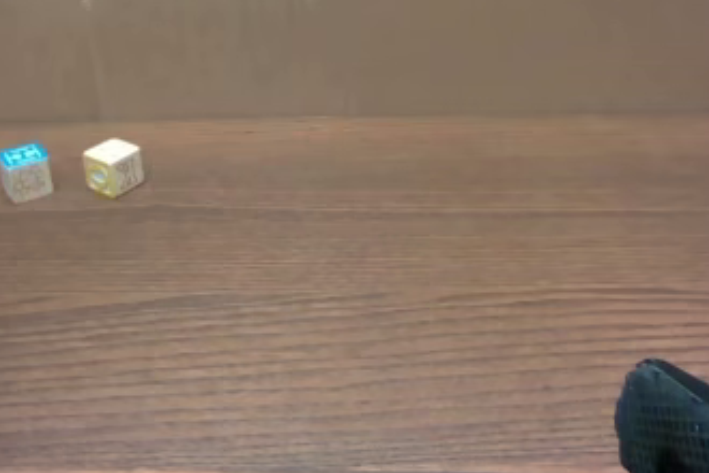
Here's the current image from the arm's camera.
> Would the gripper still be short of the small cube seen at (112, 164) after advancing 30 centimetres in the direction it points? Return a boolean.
true
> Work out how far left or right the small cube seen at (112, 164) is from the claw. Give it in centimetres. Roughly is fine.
left by 13 centimetres
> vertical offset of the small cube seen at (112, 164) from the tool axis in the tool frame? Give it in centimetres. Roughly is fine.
down by 15 centimetres
